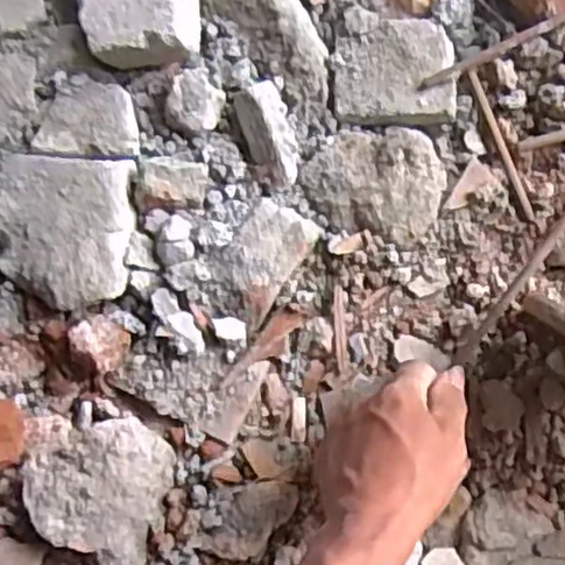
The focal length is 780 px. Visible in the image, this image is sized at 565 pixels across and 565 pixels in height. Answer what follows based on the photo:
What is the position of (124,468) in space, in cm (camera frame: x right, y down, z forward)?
(-9.8, 11.6, 49.1)

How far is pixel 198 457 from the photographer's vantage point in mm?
512

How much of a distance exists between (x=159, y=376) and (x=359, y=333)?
0.14 metres

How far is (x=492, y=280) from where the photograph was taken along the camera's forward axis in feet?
1.68

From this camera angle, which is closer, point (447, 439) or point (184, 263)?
point (447, 439)

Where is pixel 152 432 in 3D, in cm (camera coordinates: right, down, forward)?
(-8.5, 9.8, 51.3)

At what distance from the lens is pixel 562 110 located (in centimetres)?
51.0

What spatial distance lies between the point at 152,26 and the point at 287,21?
89 millimetres

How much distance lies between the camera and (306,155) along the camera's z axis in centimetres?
53.9

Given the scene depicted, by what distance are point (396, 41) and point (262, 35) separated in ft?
0.30

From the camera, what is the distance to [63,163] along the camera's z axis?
1.724 feet

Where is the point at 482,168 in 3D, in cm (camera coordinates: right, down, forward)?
(13.5, -7.7, 52.1)

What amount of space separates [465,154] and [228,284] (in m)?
0.18

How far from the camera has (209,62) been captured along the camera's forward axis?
0.54 metres

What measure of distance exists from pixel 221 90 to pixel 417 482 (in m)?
0.30

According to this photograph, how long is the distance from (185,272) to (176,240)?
2.2 centimetres

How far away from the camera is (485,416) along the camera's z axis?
49.6 centimetres

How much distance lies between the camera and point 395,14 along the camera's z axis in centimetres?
55.0

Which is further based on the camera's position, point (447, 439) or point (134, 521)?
point (134, 521)

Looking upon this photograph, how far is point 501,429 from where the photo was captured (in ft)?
1.62

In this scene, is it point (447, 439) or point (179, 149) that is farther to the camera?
point (179, 149)
